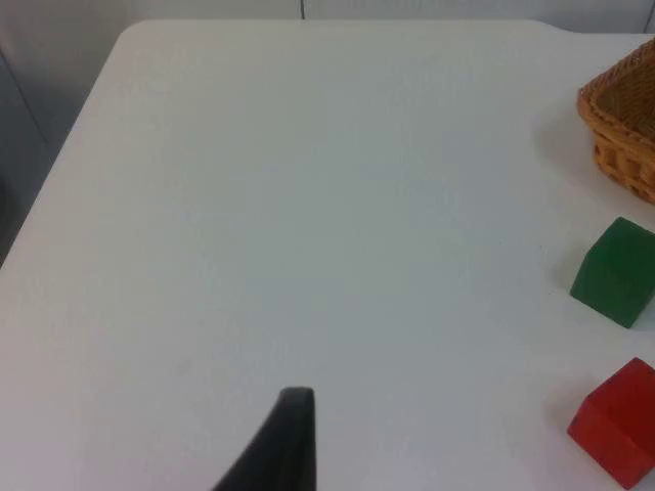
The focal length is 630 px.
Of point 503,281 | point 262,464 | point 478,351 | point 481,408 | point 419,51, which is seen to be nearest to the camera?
point 262,464

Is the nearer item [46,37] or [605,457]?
[605,457]

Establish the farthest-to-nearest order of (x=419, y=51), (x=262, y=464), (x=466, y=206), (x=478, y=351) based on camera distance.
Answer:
1. (x=419, y=51)
2. (x=466, y=206)
3. (x=478, y=351)
4. (x=262, y=464)

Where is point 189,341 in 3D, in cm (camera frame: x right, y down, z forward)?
(-10.5, 6.2, 46.5)

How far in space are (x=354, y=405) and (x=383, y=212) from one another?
0.184m

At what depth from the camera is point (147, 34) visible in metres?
0.739

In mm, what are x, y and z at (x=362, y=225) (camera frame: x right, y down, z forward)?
(27, -27, 534)

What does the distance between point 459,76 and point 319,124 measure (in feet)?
0.533

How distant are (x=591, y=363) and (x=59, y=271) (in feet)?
1.352

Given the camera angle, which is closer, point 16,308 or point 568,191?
point 16,308

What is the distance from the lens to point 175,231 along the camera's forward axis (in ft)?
1.760

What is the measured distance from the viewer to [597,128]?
50.6 centimetres

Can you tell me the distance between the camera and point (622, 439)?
14.27 inches

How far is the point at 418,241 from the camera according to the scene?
0.520 metres

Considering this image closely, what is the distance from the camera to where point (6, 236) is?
90.5 cm

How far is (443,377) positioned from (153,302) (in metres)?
0.228

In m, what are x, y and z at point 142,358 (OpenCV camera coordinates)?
(-0.137, 0.074, 0.457)

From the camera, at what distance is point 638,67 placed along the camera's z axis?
1.821 feet

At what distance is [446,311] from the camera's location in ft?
1.556

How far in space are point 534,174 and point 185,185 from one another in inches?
12.41

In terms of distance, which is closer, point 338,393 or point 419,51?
point 338,393

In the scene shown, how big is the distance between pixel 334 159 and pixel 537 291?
22.2 centimetres

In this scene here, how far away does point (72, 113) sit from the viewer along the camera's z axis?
0.878m
